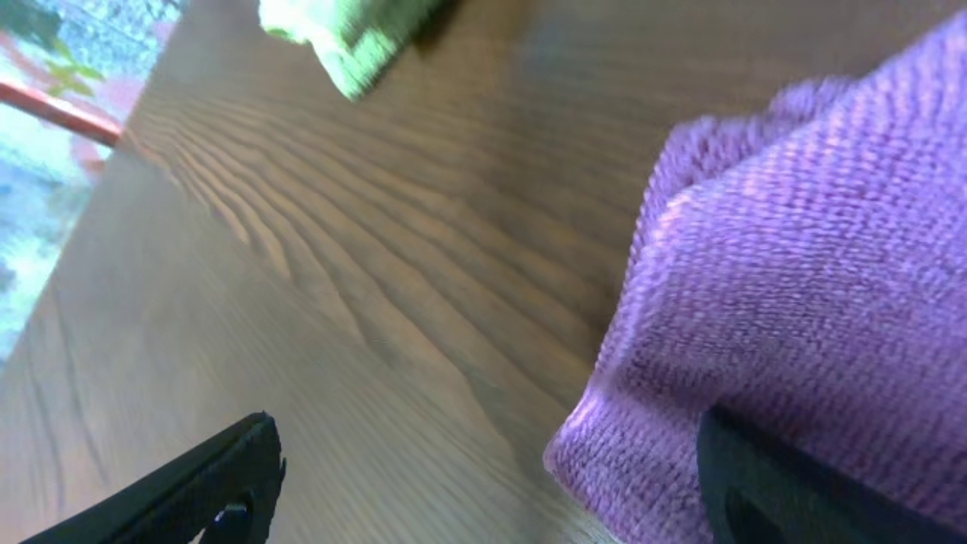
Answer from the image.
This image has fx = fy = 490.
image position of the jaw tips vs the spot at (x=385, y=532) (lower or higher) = higher
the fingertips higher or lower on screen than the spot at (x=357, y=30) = lower
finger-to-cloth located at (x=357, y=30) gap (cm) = 19.0
